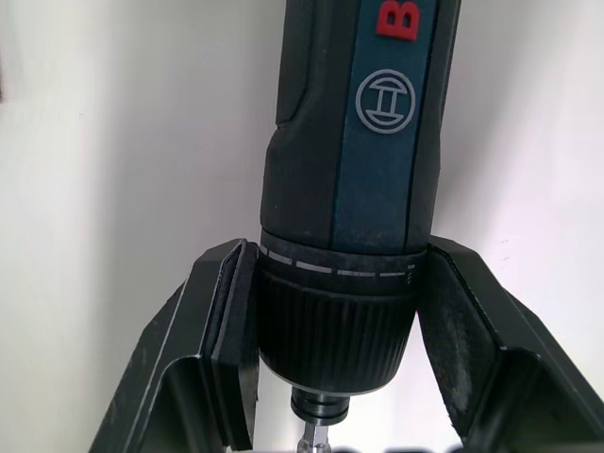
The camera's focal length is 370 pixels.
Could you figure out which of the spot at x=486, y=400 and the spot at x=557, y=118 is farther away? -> The spot at x=557, y=118.
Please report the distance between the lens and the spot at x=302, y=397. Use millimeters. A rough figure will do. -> 89 millimeters.
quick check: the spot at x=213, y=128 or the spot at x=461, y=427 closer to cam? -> The spot at x=461, y=427.
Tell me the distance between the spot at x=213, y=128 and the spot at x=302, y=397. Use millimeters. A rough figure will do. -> 81 millimeters.
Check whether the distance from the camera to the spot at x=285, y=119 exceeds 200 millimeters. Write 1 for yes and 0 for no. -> 0
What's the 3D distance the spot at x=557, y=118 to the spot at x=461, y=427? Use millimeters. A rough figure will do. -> 91 millimeters.
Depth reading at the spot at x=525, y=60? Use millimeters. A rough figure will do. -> 104 millimeters.
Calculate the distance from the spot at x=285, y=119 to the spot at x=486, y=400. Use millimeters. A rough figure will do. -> 65 millimeters.
